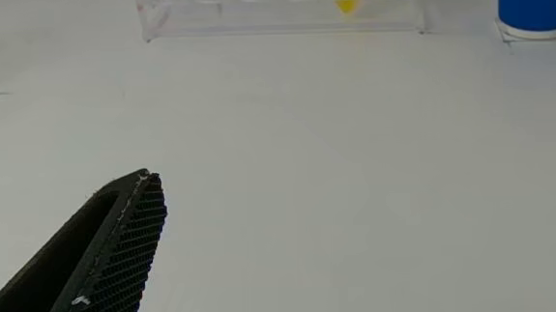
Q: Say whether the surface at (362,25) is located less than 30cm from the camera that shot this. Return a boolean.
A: False
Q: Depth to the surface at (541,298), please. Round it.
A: 27cm.
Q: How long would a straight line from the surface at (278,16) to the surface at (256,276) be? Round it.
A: 31cm.
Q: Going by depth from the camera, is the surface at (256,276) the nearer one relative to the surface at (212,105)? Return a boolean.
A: True
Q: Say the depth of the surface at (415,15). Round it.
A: 54cm.
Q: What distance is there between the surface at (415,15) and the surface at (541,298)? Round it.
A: 32cm.
